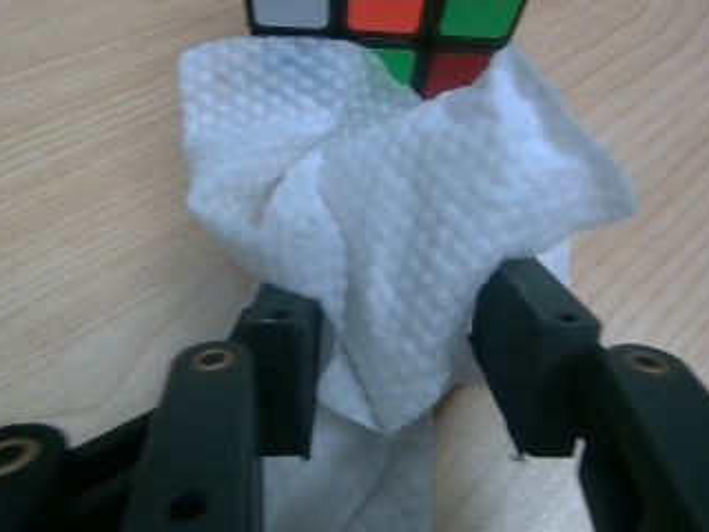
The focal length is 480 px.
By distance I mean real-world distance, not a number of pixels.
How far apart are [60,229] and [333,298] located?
7.6cm

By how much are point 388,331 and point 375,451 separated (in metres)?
0.023

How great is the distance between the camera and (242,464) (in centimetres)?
5.2

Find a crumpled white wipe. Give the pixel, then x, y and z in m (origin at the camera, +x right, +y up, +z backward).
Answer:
[386, 222], at (0.006, 0.008, -0.087)

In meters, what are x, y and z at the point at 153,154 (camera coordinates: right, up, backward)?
(-0.054, 0.030, -0.130)

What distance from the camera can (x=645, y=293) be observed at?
4.88 inches

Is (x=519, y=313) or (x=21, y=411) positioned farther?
(x=21, y=411)

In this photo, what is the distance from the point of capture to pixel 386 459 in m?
0.092

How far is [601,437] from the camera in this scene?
0.214 ft

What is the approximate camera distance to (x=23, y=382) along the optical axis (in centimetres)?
10.2

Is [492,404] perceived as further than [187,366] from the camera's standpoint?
Yes

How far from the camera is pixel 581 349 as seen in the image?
2.76 inches

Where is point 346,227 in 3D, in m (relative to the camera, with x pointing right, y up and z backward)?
(-0.001, 0.007, -0.090)

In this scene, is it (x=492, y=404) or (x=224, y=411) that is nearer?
(x=224, y=411)

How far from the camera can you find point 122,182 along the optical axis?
4.91 inches

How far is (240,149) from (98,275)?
0.159 feet

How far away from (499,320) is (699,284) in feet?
0.262

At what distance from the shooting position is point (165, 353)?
0.107 meters
